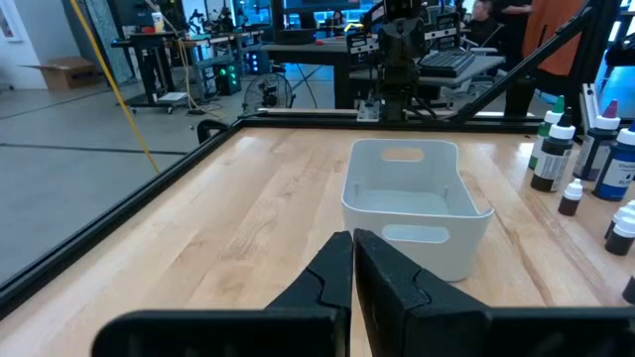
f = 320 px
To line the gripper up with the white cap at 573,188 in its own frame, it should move 31 cm right and 9 cm down.
